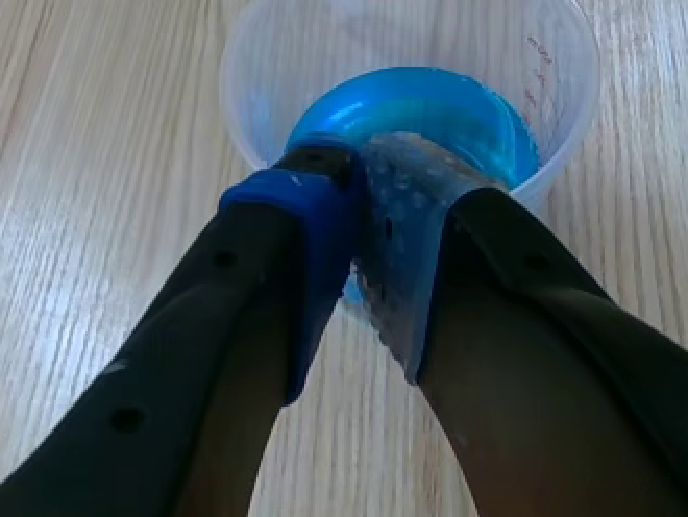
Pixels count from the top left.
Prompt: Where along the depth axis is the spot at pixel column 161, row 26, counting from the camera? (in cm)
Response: 32.7 cm

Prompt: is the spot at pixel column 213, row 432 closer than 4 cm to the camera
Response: Nope

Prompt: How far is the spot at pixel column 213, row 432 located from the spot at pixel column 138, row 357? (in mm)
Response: 10 mm

